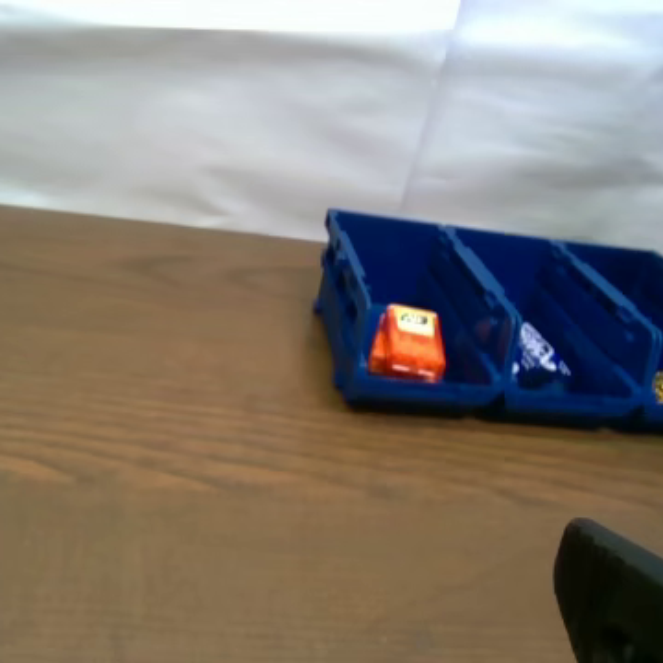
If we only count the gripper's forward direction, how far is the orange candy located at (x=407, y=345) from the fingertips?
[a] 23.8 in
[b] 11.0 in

[b]

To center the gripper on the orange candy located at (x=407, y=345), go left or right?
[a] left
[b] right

[b]

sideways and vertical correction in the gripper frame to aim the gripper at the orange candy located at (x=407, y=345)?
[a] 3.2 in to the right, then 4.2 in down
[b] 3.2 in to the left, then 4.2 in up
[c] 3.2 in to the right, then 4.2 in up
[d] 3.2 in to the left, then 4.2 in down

[a]

